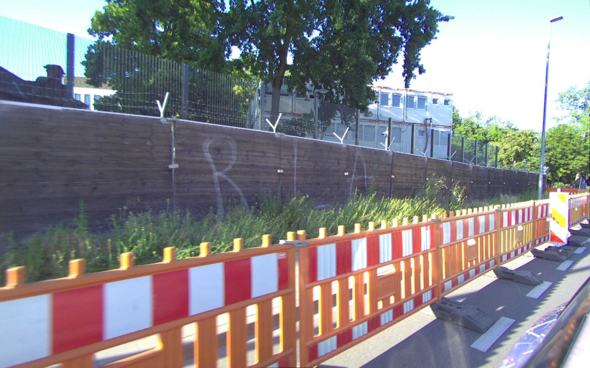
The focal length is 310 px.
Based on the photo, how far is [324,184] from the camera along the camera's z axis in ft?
27.2

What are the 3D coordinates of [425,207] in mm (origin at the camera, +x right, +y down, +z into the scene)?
(4244, 827, 9657)

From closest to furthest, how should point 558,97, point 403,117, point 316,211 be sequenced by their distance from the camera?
point 316,211
point 403,117
point 558,97

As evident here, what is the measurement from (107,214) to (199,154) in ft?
6.11

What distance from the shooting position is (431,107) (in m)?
26.4

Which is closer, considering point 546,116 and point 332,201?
point 332,201

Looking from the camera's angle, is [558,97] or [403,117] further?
[558,97]

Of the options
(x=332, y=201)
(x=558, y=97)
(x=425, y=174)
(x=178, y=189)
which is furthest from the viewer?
(x=558, y=97)

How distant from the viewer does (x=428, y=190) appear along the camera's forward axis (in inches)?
437

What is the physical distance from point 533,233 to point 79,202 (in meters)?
8.26

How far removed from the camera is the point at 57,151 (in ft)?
15.1

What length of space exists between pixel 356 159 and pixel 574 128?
71017mm

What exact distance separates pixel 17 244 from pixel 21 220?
0.34 meters

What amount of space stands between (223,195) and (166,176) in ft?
4.01

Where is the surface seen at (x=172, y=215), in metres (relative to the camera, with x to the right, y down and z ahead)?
(-2.18, 0.62, 5.62)

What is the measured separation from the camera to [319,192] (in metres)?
8.18

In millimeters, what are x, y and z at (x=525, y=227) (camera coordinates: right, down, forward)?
(4385, 841, 5720)

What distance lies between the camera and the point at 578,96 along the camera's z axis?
62.4 meters

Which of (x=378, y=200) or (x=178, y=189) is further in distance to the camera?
(x=378, y=200)

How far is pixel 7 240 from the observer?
4104mm

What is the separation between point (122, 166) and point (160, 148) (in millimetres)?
695

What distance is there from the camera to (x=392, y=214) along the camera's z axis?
26.8ft

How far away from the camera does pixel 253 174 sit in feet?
22.2
